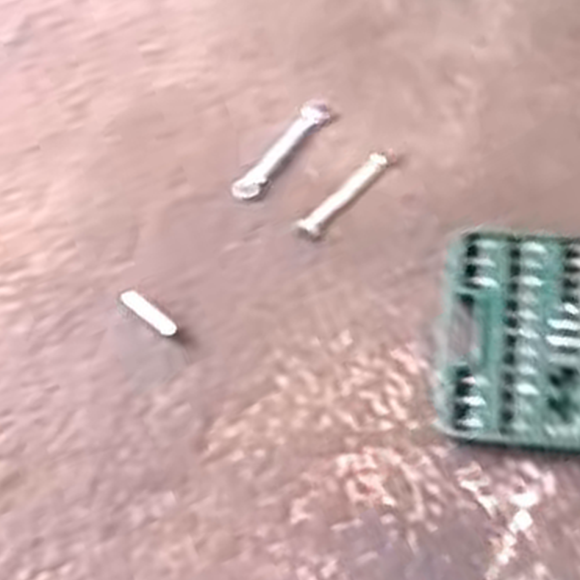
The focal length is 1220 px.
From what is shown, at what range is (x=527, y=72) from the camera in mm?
1583

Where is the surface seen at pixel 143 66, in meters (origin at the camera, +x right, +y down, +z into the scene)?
(-0.197, -0.301, 1.648)

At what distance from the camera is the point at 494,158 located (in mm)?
1531

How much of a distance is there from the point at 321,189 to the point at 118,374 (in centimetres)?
33.8

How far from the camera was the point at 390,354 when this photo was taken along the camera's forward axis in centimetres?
141.7

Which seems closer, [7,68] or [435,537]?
[435,537]

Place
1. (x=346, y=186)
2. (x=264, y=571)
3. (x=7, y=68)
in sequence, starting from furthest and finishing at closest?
(x=7, y=68) > (x=346, y=186) > (x=264, y=571)

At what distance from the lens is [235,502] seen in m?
1.374

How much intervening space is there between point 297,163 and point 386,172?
114mm

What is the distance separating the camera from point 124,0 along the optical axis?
1.714 metres

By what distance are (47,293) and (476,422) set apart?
0.548m

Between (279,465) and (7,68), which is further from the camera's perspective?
(7,68)

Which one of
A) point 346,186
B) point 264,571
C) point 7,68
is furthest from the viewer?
point 7,68

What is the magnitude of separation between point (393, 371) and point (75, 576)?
1.368 ft

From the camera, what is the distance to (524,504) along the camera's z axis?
4.395ft

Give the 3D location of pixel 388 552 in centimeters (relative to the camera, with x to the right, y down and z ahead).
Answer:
(10.8, 28.7, 133.4)

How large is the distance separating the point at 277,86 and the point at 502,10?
1.070 ft

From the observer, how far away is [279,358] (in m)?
1.446

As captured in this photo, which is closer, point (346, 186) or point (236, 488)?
point (236, 488)

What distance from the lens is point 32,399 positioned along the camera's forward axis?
4.777 ft

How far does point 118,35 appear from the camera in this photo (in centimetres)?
168.6

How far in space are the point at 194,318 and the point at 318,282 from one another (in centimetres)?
15.5

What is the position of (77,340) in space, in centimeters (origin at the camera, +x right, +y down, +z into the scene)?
(-25.4, 6.0, 148.1)
